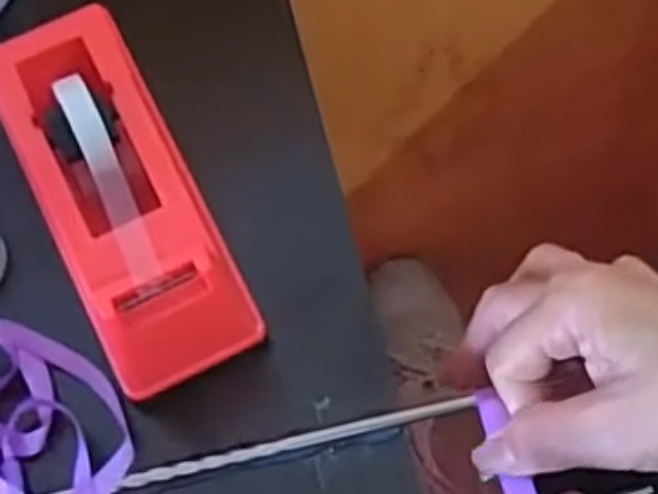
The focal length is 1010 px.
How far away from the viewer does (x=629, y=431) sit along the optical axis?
328 millimetres

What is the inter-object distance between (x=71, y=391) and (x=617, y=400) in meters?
0.22

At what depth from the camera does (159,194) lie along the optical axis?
1.282 ft

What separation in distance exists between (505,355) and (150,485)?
143mm

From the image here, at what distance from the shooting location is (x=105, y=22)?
1.390ft

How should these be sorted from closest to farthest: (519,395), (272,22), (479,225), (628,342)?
(628,342), (519,395), (272,22), (479,225)

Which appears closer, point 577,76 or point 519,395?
point 519,395

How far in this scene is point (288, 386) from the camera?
413 millimetres

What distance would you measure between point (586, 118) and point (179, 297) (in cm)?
62.6

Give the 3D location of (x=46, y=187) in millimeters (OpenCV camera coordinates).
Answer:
(-111, -24, 395)

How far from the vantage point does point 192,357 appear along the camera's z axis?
393 mm

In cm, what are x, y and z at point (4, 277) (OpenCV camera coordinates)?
(-14.7, 1.4, 45.7)

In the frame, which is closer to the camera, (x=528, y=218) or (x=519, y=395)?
(x=519, y=395)

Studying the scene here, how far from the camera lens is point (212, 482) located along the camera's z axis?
0.39 metres

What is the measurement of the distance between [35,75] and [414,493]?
0.740ft

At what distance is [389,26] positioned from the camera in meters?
0.68

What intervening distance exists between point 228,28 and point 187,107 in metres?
0.05

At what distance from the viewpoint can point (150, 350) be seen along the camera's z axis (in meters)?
0.38

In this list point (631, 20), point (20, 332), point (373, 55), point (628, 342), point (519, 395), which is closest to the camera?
point (628, 342)

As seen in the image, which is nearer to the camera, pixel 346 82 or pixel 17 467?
pixel 17 467

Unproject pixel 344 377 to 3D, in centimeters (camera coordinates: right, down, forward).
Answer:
(0.6, 5.3, 41.5)

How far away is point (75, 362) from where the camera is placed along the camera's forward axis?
16.65 inches

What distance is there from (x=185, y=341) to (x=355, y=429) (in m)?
0.07
